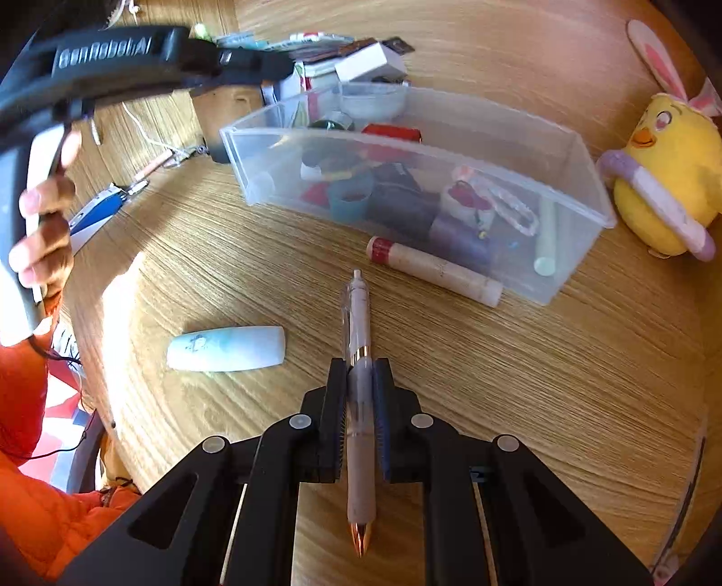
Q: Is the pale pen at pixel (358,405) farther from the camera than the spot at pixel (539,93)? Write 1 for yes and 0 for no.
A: 0
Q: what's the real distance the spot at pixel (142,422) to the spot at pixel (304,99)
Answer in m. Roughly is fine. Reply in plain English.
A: The spot at pixel (304,99) lies at a distance from the spot at pixel (142,422) of about 0.30 m.
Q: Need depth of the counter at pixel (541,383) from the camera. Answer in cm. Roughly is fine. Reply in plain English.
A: The counter at pixel (541,383) is at a depth of 12 cm.
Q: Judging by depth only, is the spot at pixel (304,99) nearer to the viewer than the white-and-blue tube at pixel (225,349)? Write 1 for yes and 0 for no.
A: 0
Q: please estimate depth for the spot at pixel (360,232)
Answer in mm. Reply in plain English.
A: The camera sees the spot at pixel (360,232) at a depth of 192 mm.
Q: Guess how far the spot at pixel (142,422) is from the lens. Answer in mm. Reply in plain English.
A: The spot at pixel (142,422) sits 118 mm from the camera.
